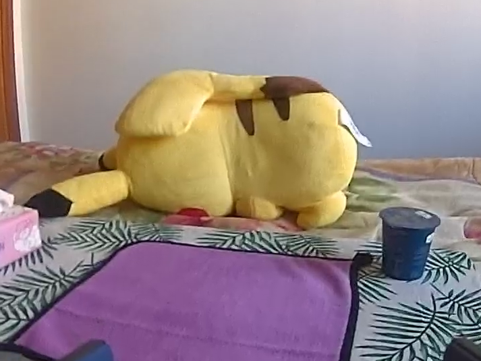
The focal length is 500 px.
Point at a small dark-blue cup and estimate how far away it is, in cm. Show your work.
Position in the image: (409, 243)
Endpoints: (409, 207), (409, 281)
Size in the image = 281 - 207 = 74 px
Physical size ≈ 8.1 cm
Depth = focal length * physical size / size in the image = 500 * 8.1 / 74 = 54.7 cm
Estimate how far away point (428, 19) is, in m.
1.530
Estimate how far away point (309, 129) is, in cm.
71.5
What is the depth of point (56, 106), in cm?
188.4
